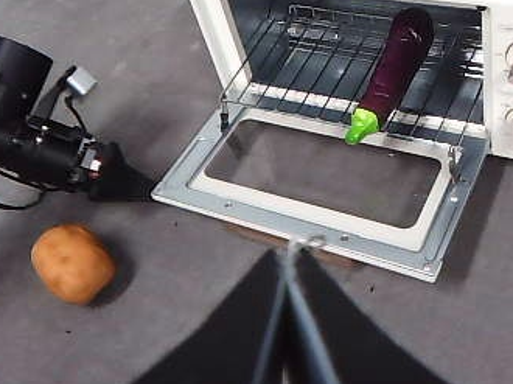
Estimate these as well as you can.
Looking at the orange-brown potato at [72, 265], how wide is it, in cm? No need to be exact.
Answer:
6 cm, roughly.
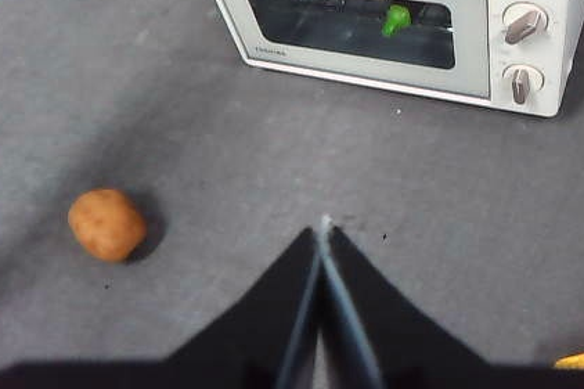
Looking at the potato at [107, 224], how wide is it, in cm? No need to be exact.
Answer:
8 cm, roughly.
